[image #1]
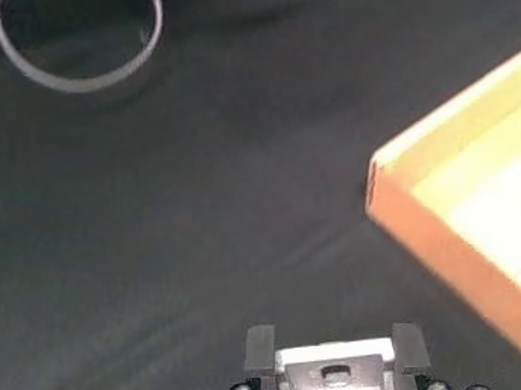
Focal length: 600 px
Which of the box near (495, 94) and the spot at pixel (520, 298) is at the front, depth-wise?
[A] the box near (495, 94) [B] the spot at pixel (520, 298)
[B]
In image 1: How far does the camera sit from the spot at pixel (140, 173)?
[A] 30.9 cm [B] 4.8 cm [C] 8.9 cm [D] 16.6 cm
[A]
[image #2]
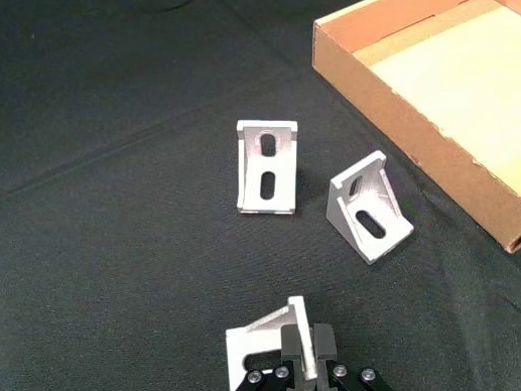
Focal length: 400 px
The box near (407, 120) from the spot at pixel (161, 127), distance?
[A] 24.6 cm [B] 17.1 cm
[B]
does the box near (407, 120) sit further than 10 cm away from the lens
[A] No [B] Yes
[B]
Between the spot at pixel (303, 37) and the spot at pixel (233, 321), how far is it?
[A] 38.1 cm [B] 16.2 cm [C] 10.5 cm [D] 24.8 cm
[D]
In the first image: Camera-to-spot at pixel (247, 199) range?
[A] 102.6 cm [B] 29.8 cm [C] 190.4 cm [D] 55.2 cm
[B]
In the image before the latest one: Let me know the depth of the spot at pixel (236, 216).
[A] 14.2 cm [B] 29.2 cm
[B]
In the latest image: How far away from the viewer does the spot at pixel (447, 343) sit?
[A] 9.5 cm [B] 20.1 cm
[B]
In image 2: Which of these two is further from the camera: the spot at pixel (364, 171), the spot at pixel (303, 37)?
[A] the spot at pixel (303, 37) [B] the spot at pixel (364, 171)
[A]
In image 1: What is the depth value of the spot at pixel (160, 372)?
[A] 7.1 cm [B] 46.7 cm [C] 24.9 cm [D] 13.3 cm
[C]
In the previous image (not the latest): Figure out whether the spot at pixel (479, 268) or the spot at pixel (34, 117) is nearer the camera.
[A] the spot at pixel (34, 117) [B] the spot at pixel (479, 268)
[B]
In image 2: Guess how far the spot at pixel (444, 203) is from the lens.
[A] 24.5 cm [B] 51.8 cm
[A]
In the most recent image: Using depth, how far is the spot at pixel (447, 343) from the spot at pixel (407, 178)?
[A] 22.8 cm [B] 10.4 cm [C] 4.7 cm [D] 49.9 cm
[B]
